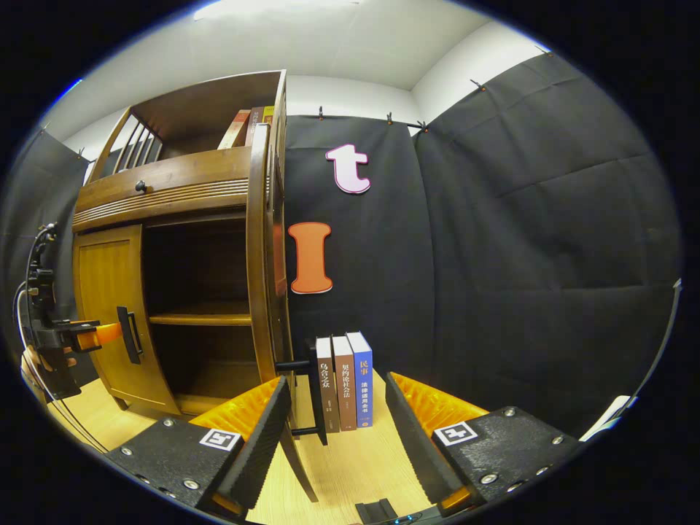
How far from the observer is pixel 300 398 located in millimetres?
619

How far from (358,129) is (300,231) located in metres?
0.72

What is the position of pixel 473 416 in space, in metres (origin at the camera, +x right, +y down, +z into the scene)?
(0.060, 0.080, 0.074)

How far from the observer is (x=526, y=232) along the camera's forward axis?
61.5 cm

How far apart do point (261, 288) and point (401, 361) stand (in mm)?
1017

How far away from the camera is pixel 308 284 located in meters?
0.94

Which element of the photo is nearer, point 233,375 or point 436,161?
point 233,375

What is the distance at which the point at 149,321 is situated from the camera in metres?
0.35

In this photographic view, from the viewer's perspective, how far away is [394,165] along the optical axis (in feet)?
3.45

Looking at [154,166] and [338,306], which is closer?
[154,166]

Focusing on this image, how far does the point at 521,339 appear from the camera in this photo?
0.59 m

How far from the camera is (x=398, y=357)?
96.8cm

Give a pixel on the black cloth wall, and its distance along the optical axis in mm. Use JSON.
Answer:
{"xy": [515, 256], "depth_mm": 655}

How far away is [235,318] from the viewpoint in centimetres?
40.7

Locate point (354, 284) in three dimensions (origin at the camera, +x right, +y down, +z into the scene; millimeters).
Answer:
(18, 102, 967)

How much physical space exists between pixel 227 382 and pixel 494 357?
937 mm

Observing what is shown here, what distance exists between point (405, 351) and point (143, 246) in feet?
3.47

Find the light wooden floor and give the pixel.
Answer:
(362, 459)

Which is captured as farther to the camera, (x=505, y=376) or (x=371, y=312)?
(x=371, y=312)
